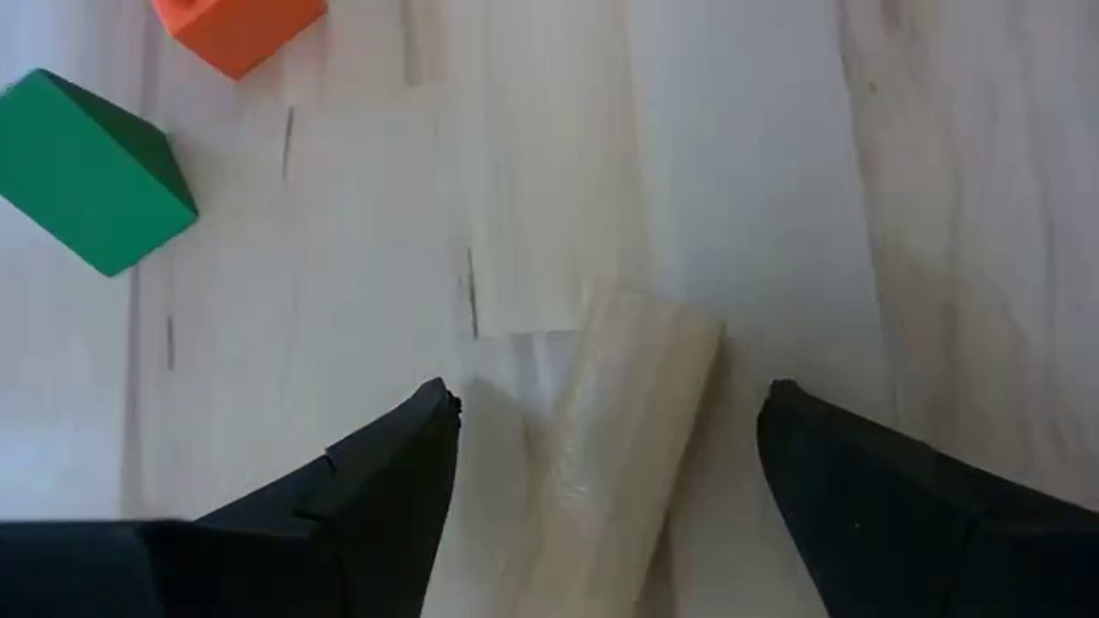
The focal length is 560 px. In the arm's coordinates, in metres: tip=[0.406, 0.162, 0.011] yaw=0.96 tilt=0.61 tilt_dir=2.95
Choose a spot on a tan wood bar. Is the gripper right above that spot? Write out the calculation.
Tan wood bar: at (622, 450)
Spot straight below the gripper: (605, 411)
Gap right in the image ≈ 0.005 m
Gap up in the image ≈ -0.007 m
Image right, in the arm's axes = (cos(yaw), sin(yaw)) = (cos(0.96), sin(0.96)) = (0.574, 0.819)
Image up, in the arm's axes = (-sin(yaw), cos(yaw)) = (-0.819, 0.574)
Move = gap right · image right + gap up · image up = 0.005 · (0.574, 0.819) + (-0.007) · (-0.819, 0.574) = (0.009, 0.000) m
Target = tip + move = (0.406, 0.162) + (0.009, 0.000) = (0.415, 0.162) m
Distance to move = √(0.009² + 0.000²) = 0.009 m
Lined up (within 0.02 m)? 0.009 < 0.02, so yes
